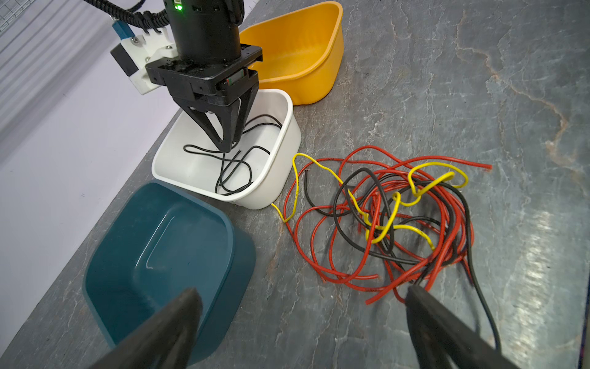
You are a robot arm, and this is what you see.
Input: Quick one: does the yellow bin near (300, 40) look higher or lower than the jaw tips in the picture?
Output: Higher
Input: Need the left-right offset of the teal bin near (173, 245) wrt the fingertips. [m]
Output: Left 0.200 metres
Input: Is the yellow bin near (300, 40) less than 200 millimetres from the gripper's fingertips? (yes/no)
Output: No
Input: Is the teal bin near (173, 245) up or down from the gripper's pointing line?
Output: Down
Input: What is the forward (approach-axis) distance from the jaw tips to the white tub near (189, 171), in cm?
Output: Approximately 29.9 centimetres
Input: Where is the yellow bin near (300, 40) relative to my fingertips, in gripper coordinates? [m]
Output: Right 0.008 metres, then up 0.136 metres, then forward 0.418 metres
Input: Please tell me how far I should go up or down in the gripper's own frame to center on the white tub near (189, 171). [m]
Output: Down 0.071 metres
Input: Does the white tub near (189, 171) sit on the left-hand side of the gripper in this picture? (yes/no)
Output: Yes
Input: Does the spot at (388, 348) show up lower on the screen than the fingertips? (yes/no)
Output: Yes
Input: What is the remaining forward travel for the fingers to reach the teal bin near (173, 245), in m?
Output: Approximately 0.198 metres
